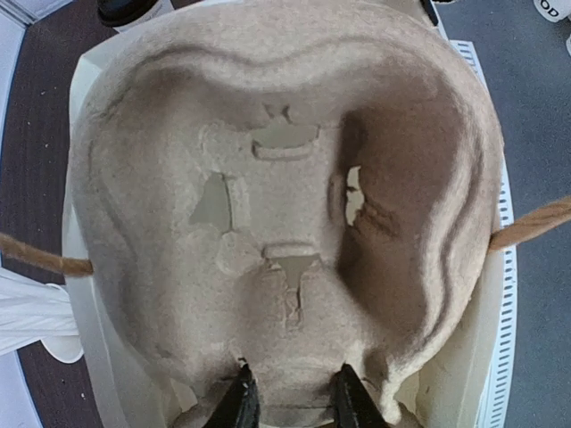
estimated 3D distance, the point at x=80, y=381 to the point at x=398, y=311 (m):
0.512
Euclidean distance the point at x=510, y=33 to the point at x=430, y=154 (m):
0.487
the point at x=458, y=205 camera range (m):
0.060
